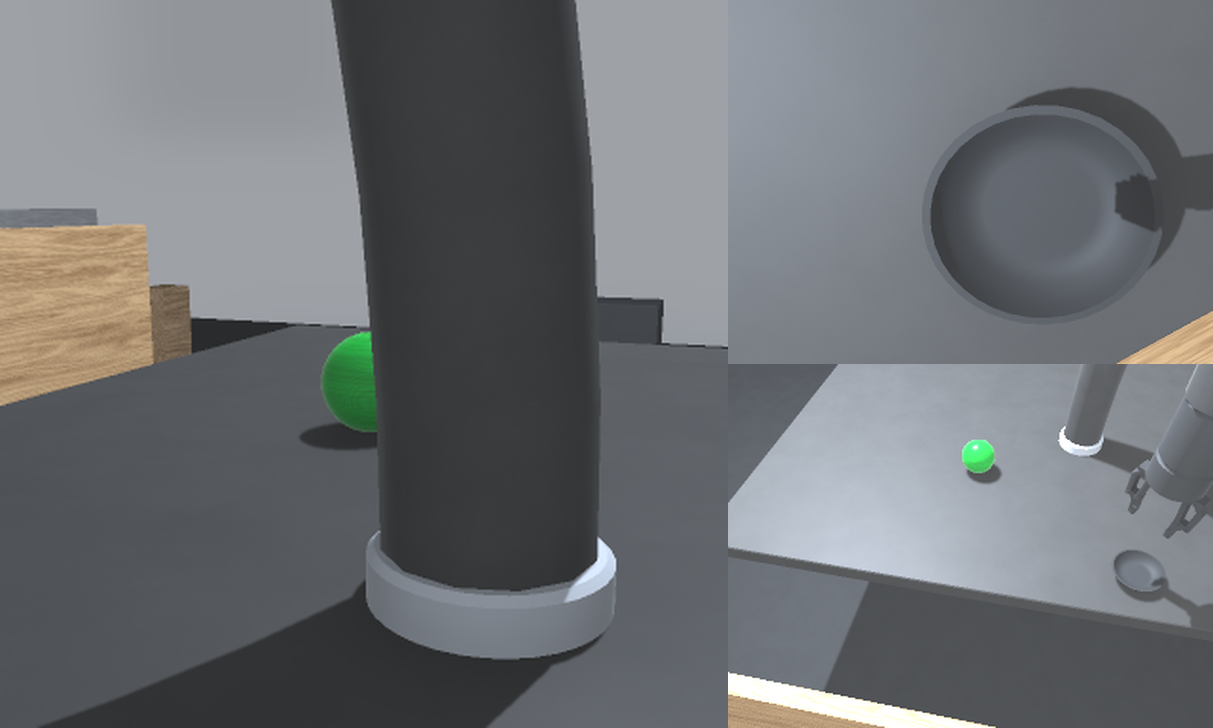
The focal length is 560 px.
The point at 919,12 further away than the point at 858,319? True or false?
false

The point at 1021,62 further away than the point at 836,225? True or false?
false

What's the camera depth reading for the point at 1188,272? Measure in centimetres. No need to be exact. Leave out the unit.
21

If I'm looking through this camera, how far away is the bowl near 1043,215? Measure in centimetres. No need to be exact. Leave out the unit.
20

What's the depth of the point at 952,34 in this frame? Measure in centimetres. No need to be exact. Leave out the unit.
19

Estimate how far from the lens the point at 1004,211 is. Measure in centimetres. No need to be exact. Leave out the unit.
21

